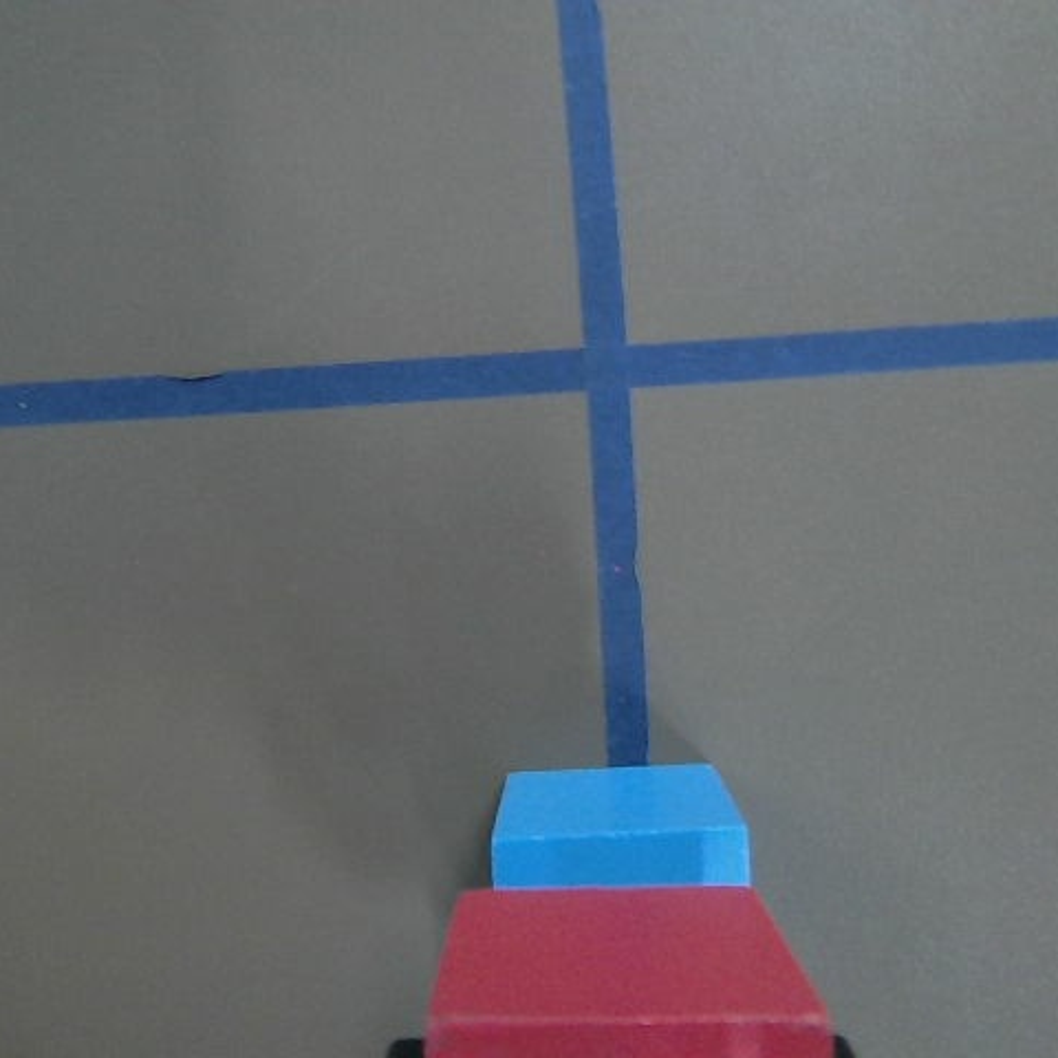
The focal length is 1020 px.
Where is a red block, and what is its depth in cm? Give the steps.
Pixel: (679, 970)
Edge pixels: (439, 972), (803, 972)
Span in pixels = 803 - 439 = 364 px
Actual span ≈ 4.9 cm
Depth = focal length · actual span / span in pixels = 1020 · 4.9 / 364 = 13.7 cm
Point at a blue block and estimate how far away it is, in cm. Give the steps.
Pixel: (664, 825)
Edge pixels: (494, 828), (743, 824)
Span in pixels = √((743 - 494)² + (828 - 824)²) = 249 px
Actual span ≈ 4.7 cm
Depth = focal length · actual span / span in pixels = 1020 · 4.7 / 249 = 19.3 cm
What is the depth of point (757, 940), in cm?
14.6
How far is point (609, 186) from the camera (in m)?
0.23
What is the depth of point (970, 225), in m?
0.23
